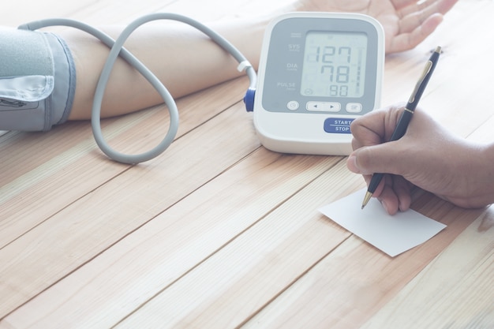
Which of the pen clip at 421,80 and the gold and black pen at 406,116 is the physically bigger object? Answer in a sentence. The larger object between the pen clip at 421,80 and the gold and black pen at 406,116 turns out to be the gold and black pen.
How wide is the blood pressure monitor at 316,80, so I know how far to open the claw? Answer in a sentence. The blood pressure monitor at 316,80 is approximately 11.2 cm in width.
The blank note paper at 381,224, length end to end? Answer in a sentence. Lengthwise, the blank note paper at 381,224 comes in at around 9.0 cm.
